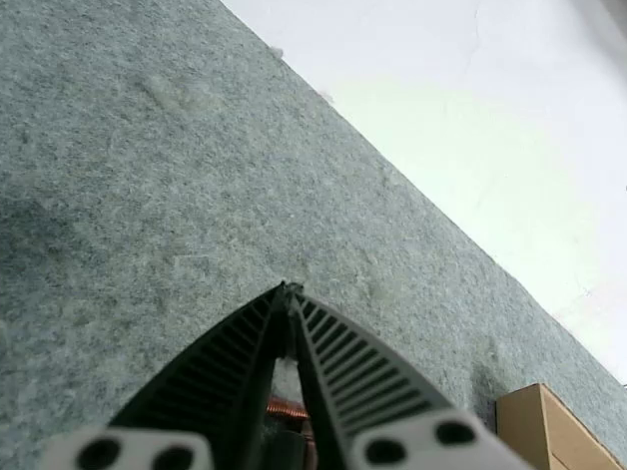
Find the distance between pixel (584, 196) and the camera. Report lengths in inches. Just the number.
19.1
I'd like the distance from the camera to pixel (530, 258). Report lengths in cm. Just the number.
55.2
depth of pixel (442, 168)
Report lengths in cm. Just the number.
48.7
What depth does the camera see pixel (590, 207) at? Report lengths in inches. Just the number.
19.4
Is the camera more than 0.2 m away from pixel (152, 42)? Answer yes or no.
Yes.
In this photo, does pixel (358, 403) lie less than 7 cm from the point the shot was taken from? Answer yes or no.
No.
